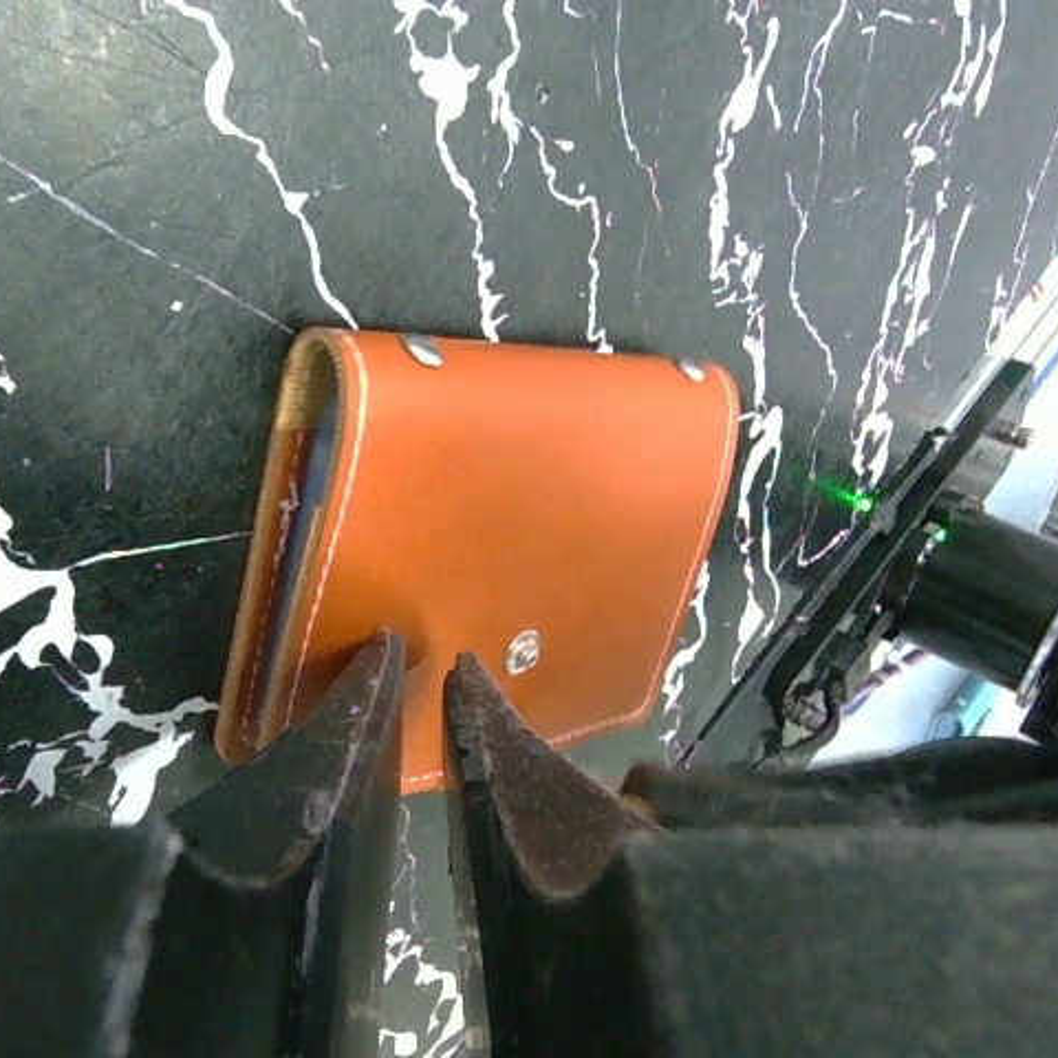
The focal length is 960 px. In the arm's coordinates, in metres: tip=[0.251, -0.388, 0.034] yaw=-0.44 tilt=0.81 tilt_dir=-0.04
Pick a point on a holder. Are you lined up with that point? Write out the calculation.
Holder: at (505, 497)
Where the gripper would land, going straight down: (401, 642)
Error right in the image ≈ 0.022 m
Error up in the image ≈ 0.018 m
Image right, in the arm's axes = (cos(yaw), sin(yaw)) = (cos(-0.44), sin(-0.44)) = (0.905, -0.426)
Image up, in the arm's axes = (-sin(yaw), cos(yaw)) = (0.426, 0.905)
Move = error right × image right + error up × image up = 0.022 × (0.905, -0.426) + 0.018 × (0.426, 0.905) = (0.028, 0.007) m
Goal = tip + move = (0.251, -0.388) + (0.028, 0.007) = (0.279, -0.381) m
Length of the move = √(0.028² + 0.007²) = 0.029 m
Lined up (within 0.02 m)? 0.029 ≥ 0.02, so no
